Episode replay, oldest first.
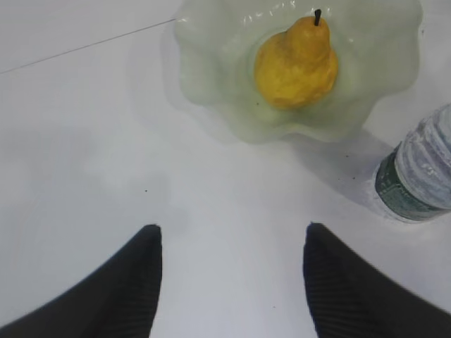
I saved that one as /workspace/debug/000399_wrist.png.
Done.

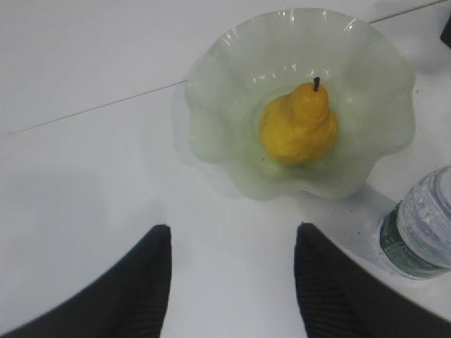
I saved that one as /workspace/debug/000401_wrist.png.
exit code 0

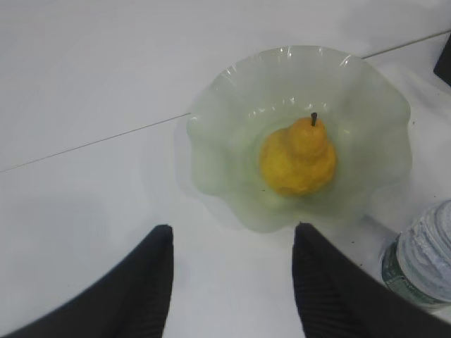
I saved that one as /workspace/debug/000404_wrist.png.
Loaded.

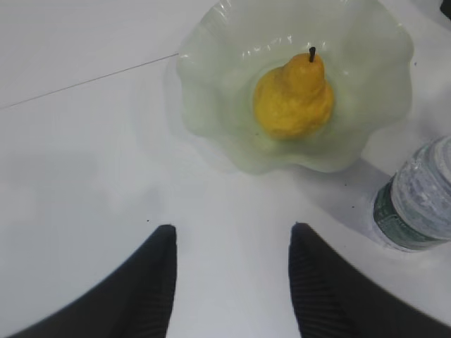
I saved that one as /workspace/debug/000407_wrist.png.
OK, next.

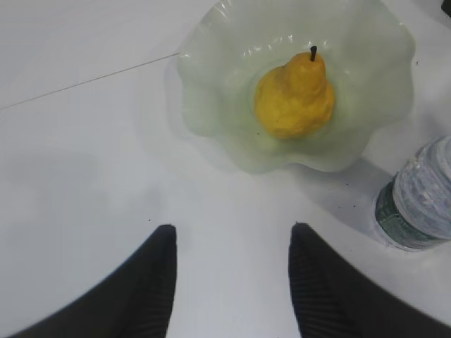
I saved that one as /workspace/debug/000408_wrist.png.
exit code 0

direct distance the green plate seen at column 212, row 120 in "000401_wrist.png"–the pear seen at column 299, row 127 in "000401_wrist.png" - 10 centimeters
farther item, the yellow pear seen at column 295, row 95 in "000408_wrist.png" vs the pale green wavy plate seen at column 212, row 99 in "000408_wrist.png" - the pale green wavy plate
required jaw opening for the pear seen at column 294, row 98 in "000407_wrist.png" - 7 centimeters
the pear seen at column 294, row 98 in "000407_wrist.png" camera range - 30 centimeters
